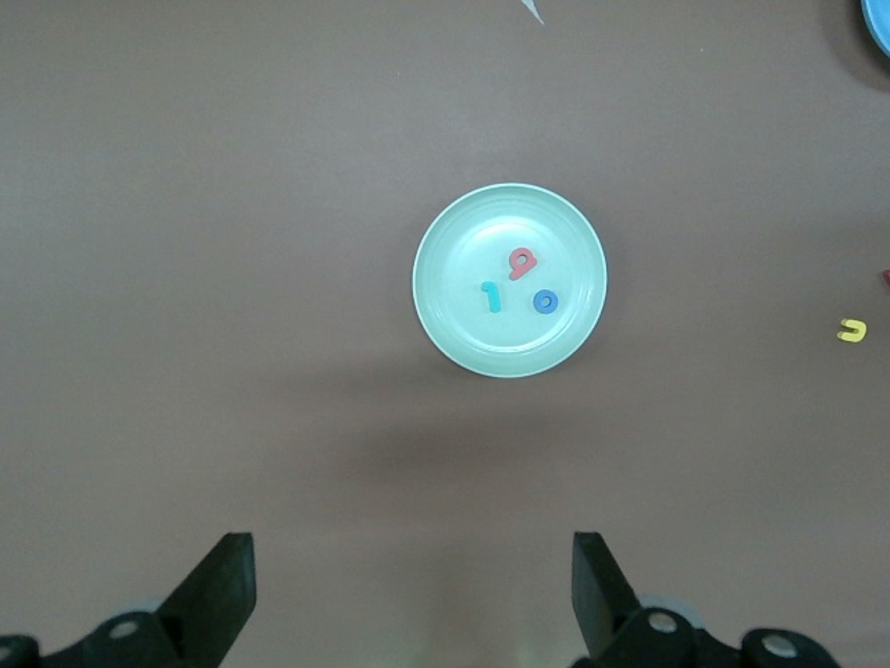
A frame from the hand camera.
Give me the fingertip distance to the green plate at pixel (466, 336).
That's about 414 millimetres.
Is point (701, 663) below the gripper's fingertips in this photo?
Yes.
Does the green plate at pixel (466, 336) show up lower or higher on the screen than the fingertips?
In the 2D image, the green plate at pixel (466, 336) appears higher than the fingertips.
